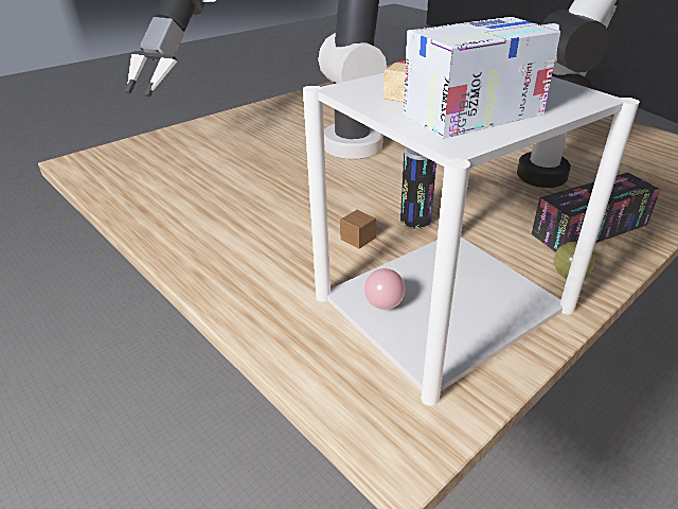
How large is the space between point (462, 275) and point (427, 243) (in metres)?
0.105

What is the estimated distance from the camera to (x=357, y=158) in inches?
43.57

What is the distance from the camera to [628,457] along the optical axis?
4.693 ft

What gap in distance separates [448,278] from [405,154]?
38.3 cm

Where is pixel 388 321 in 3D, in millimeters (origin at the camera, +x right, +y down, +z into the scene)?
(65, 88, 698)

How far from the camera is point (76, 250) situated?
2.316 m

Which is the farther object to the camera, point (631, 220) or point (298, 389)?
point (631, 220)

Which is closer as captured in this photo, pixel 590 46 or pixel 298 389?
pixel 298 389

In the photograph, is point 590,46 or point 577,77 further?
point 577,77

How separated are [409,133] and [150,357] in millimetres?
1551

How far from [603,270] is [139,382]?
143.6cm

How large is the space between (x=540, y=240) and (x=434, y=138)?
1.505ft

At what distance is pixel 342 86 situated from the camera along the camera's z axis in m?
0.589

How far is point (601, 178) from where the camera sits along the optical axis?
23.41 inches

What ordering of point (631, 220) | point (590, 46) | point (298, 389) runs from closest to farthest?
1. point (298, 389)
2. point (590, 46)
3. point (631, 220)

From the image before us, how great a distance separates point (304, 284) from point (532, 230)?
39.0 cm

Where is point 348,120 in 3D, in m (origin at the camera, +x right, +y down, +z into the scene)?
(0.019, -0.273, 1.087)

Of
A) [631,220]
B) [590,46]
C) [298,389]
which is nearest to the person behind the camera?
[298,389]

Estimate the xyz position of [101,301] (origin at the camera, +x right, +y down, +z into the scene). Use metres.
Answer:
(-0.875, 0.174, 2.043)

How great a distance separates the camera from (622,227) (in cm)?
85.5

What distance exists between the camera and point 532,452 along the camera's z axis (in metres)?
1.458

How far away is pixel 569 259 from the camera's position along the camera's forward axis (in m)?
0.740

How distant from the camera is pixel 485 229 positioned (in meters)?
0.887
